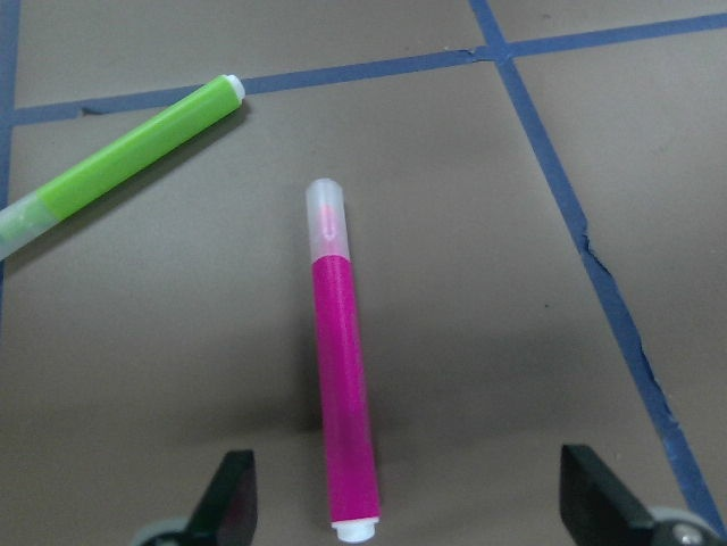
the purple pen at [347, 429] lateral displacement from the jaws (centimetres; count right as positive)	-1.8
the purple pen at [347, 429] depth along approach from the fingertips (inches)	0.6
